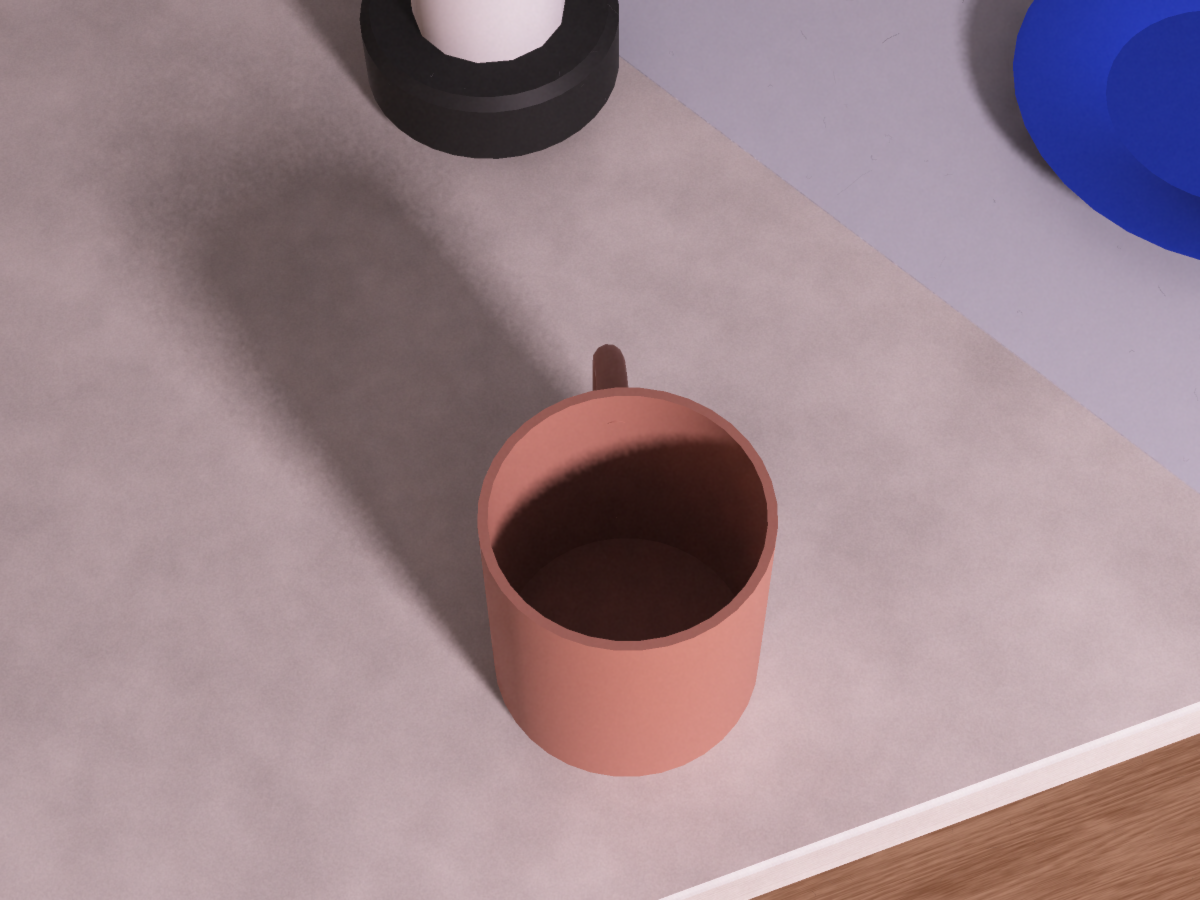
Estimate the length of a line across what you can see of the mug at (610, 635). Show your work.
True size: about 12.6 cm
Edge pixels: (591, 772), (645, 388)
Size in pixels = sqrt((645 - 591)^2 + (772 - 388)^2) = 388 px
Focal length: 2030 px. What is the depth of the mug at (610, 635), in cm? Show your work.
Depth = focal length * true size / size in pixels = 2030 * 12.6 / 388 = 65.9 cm
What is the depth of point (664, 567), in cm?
68.5
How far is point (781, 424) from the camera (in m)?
0.718
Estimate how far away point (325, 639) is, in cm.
67.6
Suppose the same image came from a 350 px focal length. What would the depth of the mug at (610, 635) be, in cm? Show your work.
Depth = focal length * true size / size in pixels = 350 * 12.6 / 388 = 11.4 cm
